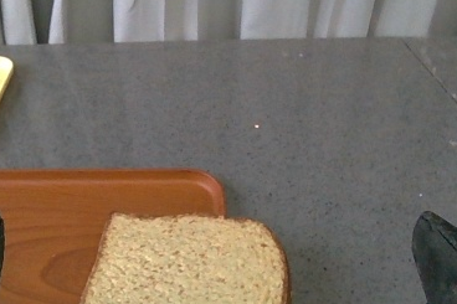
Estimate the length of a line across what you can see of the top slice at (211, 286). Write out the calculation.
Actual size ≈ 14.1 cm
Edges: (85, 285), (288, 288)
Apparent size = √((288 − 85)² + (288 − 285)²) = 203 px
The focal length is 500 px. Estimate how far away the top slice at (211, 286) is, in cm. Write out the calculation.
Distance from the camera = focal length × actual size ÷ apparent size = 500 × 14.1 ÷ 203 = 34.7 cm
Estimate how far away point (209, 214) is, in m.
0.430
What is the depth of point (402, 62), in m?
0.656
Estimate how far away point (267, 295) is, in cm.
32.3
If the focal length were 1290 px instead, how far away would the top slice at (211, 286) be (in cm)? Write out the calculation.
Distance from the camera = focal length × actual size ÷ apparent size = 1290 × 14.1 ÷ 203 = 89.6 cm
